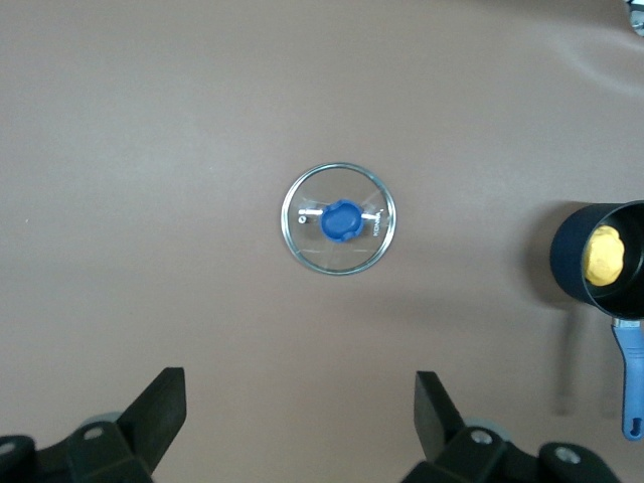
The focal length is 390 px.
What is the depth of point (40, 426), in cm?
61.8
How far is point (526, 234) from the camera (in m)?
0.61
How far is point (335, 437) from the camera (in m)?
0.64
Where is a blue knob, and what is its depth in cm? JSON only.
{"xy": [340, 220], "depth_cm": 54.5}
